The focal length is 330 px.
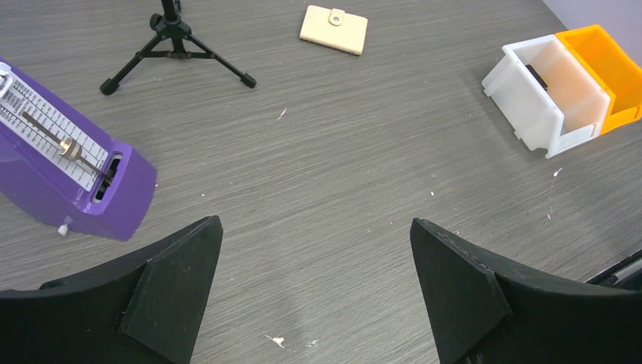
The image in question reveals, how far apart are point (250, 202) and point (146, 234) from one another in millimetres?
122

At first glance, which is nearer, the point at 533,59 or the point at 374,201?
the point at 374,201

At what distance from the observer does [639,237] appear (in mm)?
498

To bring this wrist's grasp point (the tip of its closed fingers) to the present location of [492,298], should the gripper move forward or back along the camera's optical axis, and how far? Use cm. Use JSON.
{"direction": "back", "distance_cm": 6.9}

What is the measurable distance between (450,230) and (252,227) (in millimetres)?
262

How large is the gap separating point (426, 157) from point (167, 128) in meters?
0.364

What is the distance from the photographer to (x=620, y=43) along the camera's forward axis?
2.176 feet

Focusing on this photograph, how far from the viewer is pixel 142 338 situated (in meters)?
0.083

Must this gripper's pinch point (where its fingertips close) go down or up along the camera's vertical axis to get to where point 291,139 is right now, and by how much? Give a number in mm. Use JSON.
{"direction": "up", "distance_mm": 78}

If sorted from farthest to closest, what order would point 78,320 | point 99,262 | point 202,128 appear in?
point 202,128, point 99,262, point 78,320

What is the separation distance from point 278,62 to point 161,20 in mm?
168

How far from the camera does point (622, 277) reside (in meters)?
0.460

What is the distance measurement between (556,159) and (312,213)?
16.66 inches

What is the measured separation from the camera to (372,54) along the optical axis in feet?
1.816

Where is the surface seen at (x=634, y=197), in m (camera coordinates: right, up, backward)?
(0.514, -0.024, -0.530)

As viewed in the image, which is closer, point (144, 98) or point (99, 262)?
point (99, 262)

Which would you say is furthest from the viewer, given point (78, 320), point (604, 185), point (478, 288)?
point (604, 185)

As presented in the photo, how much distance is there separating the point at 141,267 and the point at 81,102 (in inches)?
17.43

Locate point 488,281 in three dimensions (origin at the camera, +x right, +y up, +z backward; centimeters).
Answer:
(4.2, -2.4, -8.1)

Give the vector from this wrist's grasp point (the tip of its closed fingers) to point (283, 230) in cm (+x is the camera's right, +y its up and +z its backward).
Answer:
(-4.3, -3.9, -24.9)

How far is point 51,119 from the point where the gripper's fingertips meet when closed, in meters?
0.238

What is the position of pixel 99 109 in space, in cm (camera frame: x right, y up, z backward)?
(-28.7, 9.5, -42.0)

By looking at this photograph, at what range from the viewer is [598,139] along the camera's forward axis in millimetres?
572

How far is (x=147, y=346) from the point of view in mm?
85

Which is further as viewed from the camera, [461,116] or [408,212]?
[461,116]

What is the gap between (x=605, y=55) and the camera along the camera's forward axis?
1.895ft

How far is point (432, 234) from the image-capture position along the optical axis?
0.398ft
